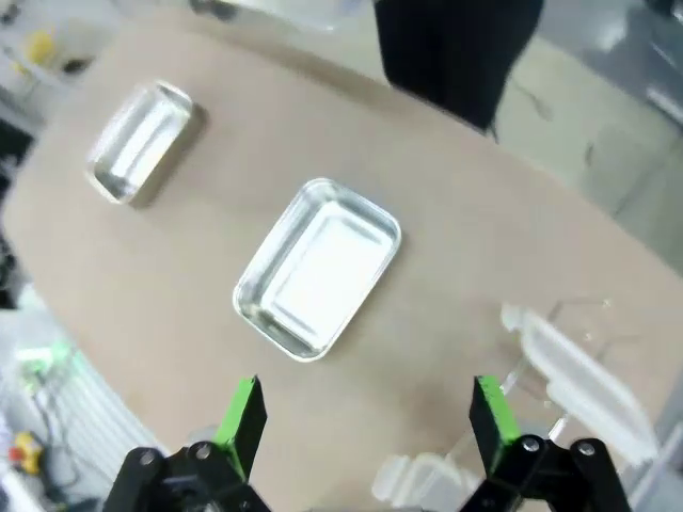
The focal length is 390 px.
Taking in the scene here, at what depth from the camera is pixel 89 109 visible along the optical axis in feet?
1.990

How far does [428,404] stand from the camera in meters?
0.418

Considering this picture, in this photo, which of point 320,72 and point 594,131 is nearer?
point 320,72

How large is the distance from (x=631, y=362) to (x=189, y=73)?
0.785 metres

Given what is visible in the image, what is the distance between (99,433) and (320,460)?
0.539 metres

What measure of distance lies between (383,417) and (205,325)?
0.839 ft

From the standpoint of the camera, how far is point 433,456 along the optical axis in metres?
0.408

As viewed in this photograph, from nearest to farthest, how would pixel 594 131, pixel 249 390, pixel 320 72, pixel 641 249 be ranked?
pixel 249 390 < pixel 641 249 < pixel 320 72 < pixel 594 131

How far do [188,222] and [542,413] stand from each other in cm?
52.4

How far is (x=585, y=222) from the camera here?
16.19 inches

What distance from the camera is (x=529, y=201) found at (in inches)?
16.90

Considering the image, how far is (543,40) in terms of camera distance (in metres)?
1.377

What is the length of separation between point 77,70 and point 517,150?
270.3 centimetres

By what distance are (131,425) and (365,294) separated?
0.564 m

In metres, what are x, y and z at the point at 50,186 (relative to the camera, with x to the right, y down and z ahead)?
(-0.571, -0.157, 0.594)

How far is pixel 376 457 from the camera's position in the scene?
42.0 cm

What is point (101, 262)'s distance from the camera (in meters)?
0.536

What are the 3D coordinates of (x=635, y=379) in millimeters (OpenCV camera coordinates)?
(367, 141, 367)

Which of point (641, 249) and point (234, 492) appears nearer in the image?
point (234, 492)

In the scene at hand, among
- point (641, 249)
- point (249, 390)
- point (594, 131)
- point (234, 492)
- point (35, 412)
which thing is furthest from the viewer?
point (594, 131)

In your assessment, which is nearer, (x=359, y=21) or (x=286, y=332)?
(x=286, y=332)

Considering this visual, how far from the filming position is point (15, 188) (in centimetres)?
62.6

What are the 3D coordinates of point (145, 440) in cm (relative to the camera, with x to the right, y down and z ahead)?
(-37.7, 33.5, 62.4)
